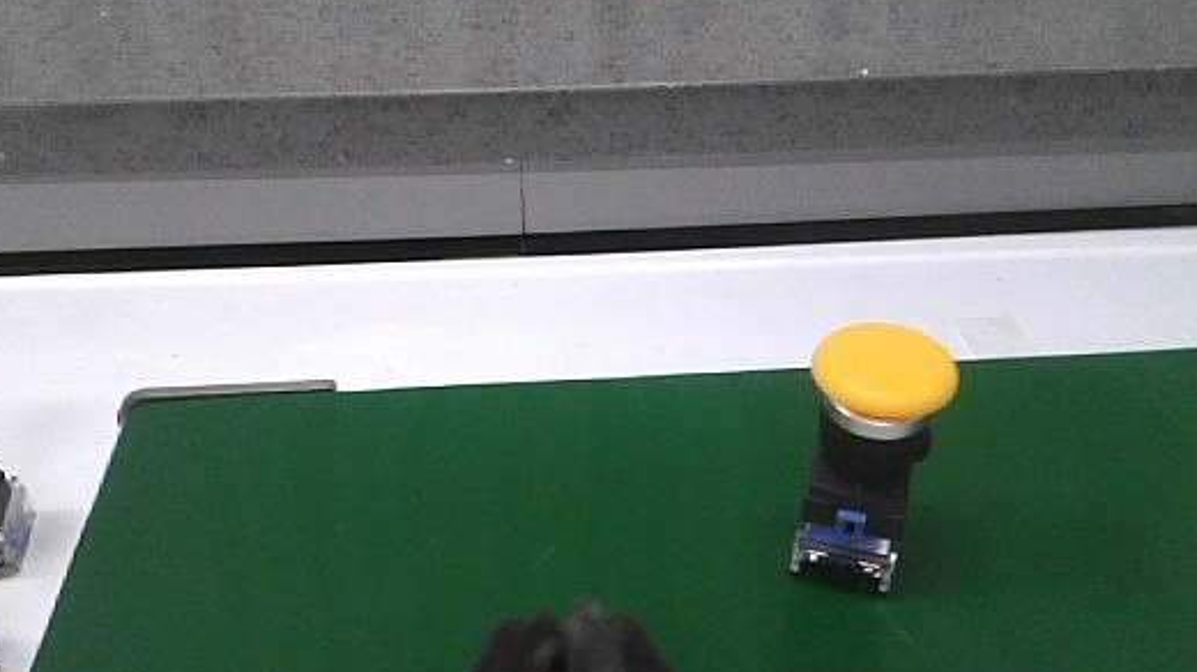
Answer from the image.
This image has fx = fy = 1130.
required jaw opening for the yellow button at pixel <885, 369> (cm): 3.7
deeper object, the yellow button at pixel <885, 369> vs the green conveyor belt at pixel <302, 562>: green conveyor belt
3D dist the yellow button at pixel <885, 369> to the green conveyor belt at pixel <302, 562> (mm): 185
